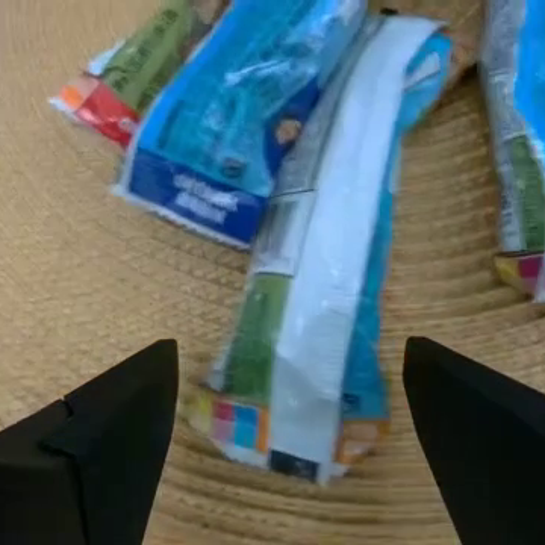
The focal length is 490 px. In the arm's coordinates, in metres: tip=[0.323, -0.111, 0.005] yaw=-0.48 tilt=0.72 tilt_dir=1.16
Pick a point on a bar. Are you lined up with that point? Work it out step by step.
Bar: at (315, 288)
Going straight down, the gripper lands at: (295, 363)
Error right in the picture ≈ 0.004 m
Error up in the picture ≈ 0.012 m
Picture right, in the arm's axes = (cos(yaw), sin(yaw)) = (cos(-0.48), sin(-0.48)) = (0.887, -0.462)
Picture up, in the arm's axes = (-sin(yaw), cos(yaw)) = (0.462, 0.887)
Move = error right · picture right + error up · picture up = 0.004 · (0.887, -0.462) + 0.012 · (0.462, 0.887) = (0.009, 0.009) m
Target = tip + move = (0.323, -0.111) + (0.009, 0.009) = (0.332, -0.102) m
Length of the move = √(0.009² + 0.009²) = 0.013 m
Lined up (within 0.02 m)? 0.013 < 0.02, so yes
